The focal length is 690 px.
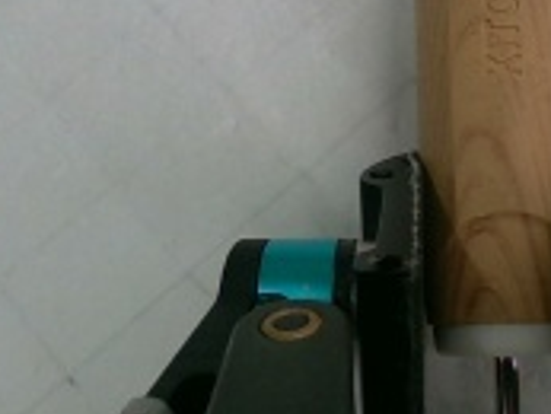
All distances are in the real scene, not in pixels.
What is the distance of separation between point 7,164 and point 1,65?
0.69 inches

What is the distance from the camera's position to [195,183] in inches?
4.62

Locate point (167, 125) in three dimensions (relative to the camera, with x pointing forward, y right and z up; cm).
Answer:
(12.0, -1.7, 1.3)

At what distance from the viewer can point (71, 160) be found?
12.3 centimetres

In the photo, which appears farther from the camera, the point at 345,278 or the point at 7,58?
the point at 7,58

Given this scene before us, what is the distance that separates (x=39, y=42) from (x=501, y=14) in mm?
81

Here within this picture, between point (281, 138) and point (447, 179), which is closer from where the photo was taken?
point (447, 179)

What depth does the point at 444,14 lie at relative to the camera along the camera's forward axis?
0.086 meters

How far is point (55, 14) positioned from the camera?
128 millimetres

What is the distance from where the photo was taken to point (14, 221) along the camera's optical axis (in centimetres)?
12.4

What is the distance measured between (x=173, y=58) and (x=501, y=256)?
0.227 ft

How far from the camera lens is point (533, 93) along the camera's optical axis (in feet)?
0.257

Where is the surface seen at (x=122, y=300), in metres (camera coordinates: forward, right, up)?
(0.117, -0.023, -0.015)

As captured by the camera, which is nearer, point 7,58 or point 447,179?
point 447,179

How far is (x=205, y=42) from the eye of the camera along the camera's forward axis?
12.1 centimetres

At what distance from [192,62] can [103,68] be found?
0.015 metres

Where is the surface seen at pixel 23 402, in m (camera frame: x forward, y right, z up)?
(0.119, -0.038, -0.030)

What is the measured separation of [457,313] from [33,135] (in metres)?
0.080

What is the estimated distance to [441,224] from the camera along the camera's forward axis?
0.268 feet

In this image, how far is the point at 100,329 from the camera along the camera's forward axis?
4.62 inches
